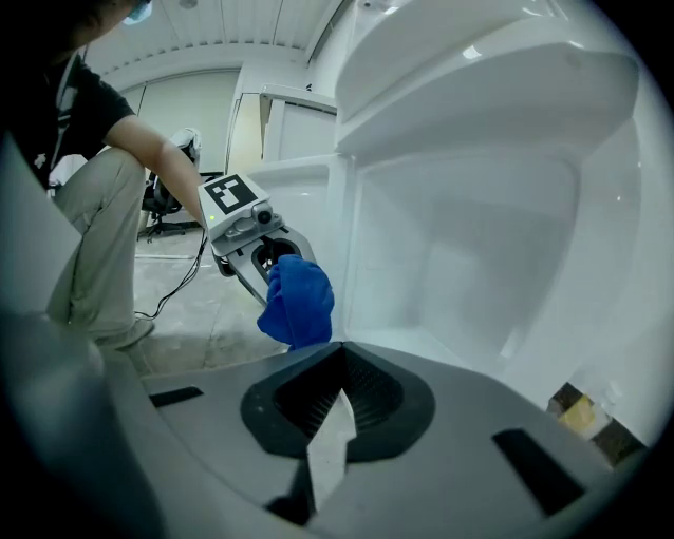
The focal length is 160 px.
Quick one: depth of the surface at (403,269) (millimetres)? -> I'd estimate 299 mm.
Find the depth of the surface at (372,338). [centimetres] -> Its depth is about 30.7 cm.
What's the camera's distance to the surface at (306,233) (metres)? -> Looks like 0.338 m.
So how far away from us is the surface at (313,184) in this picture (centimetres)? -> Its depth is about 29.4 cm.
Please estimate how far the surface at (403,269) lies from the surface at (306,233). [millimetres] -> Somewhere around 214 mm.
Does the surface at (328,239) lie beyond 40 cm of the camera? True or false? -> False
